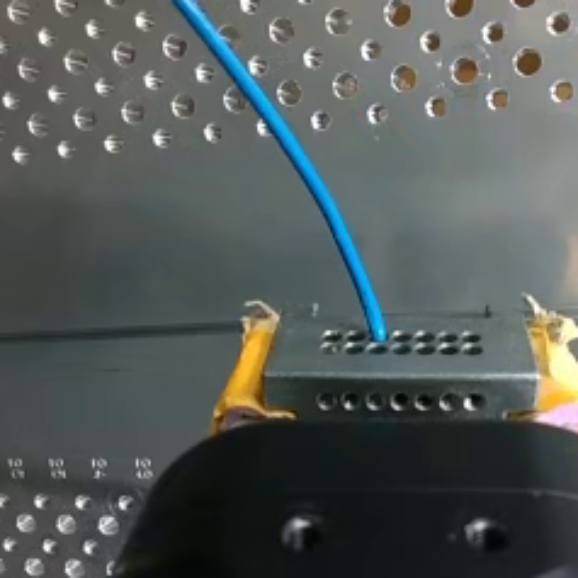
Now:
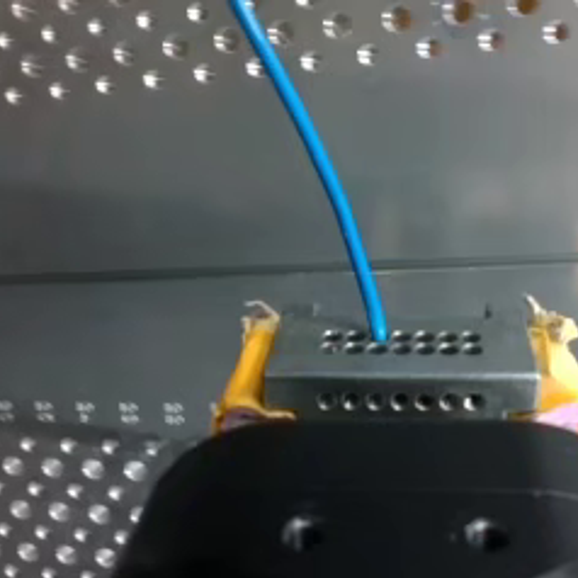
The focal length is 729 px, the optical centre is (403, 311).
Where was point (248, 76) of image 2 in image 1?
[258, 135]
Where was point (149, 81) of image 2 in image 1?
[156, 139]
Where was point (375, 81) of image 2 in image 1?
[380, 139]
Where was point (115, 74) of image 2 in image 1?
[122, 132]
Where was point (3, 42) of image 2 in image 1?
[8, 102]
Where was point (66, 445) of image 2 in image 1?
[80, 501]
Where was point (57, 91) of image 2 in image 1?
[63, 149]
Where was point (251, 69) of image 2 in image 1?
[259, 128]
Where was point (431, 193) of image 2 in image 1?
[440, 247]
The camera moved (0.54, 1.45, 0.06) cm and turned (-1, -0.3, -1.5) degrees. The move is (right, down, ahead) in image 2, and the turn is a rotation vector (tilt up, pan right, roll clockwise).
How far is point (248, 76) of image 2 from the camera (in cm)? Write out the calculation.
In image 1: (258, 135)
Lens distortion: small
Without the rotation = (258, 135) rotated by (1, 0.3, 1.5) degrees = (266, 118)
Disparity in y = 118 - 76 = 42 px
Pixels from centre = 118 - 311 = -193 px
Depth = (focal length * move down - pixels from centre * move ahead) / disparity = (729 * 1.45 - (-193) * 0.06) / 42 = (1057.05 - (-11.58)) / 42 = 1068.63 / 42 = 25.4 cm
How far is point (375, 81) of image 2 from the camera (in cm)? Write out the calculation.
In image 1: (380, 139)
Lens distortion: small
Without the rotation = (380, 139) rotated by (1, 0.3, 1.5) degrees = (388, 125)
Disparity in y = 125 - 81 = 44 px
Pixels from centre = 125 - 311 = -186 px
Depth = (focal length * move down - pixels from centre * move ahead) / disparity = (729 * 1.45 - (-186) * 0.06) / 44 = (1057.05 - (-11.16)) / 44 = 1068.21 / 44 = 24.3 cm
